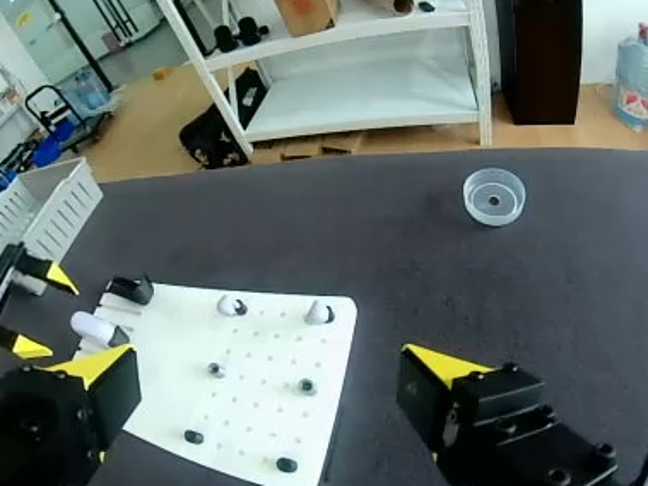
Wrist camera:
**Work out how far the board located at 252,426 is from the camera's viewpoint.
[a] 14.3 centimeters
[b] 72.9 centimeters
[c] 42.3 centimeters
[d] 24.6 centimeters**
[d] 24.6 centimeters

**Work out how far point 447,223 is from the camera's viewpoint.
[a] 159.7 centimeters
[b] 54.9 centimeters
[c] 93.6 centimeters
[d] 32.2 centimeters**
[d] 32.2 centimeters

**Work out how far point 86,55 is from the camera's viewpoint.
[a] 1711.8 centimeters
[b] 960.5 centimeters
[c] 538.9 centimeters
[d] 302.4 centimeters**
[d] 302.4 centimeters

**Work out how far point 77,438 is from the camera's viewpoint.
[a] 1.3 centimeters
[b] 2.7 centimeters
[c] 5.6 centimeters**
[c] 5.6 centimeters

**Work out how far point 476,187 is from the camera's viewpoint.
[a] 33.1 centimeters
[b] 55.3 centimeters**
[a] 33.1 centimeters

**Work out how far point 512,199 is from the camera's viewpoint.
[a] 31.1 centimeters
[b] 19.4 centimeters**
[a] 31.1 centimeters

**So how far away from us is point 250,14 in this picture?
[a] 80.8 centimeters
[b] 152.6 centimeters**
[b] 152.6 centimeters

